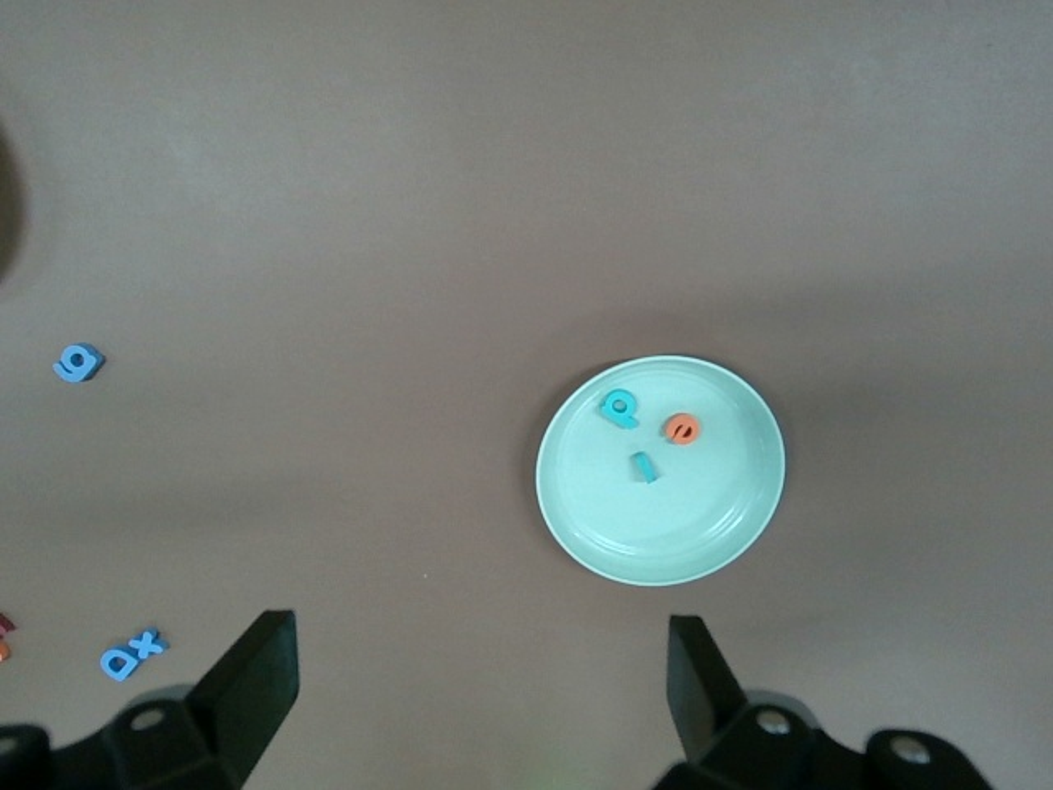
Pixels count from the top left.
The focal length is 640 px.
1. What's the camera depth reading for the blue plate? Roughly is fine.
0.54m.
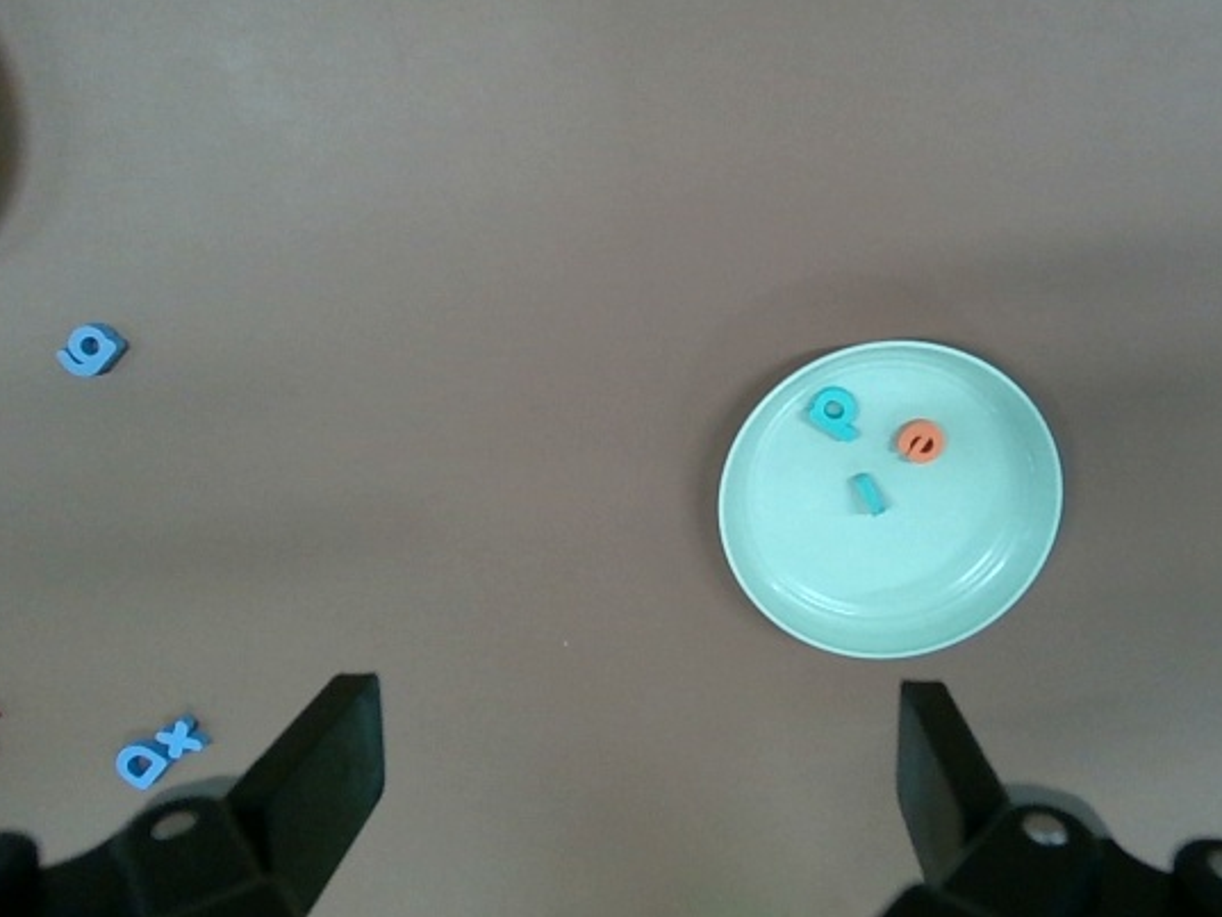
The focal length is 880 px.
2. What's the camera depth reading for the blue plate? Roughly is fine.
0.54m.
